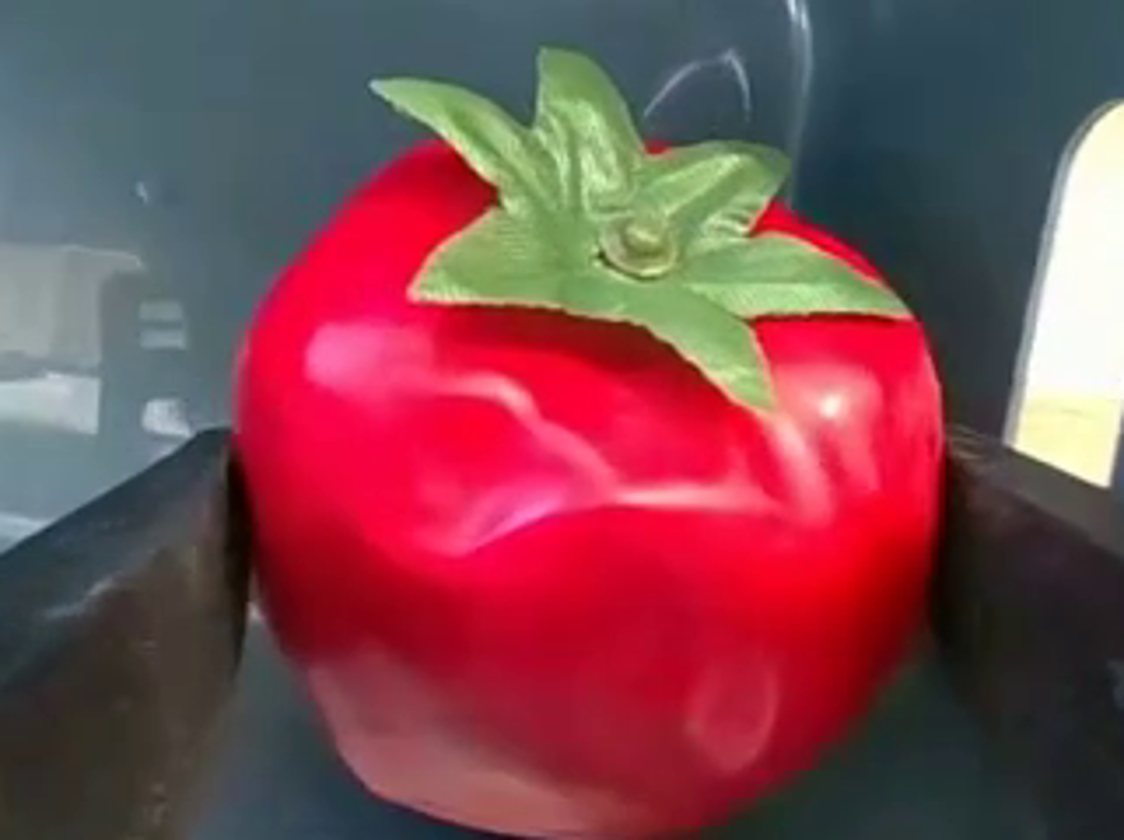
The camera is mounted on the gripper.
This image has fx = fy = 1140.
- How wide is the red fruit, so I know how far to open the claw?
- 6.3 cm
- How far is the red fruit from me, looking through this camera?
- 8.7 cm
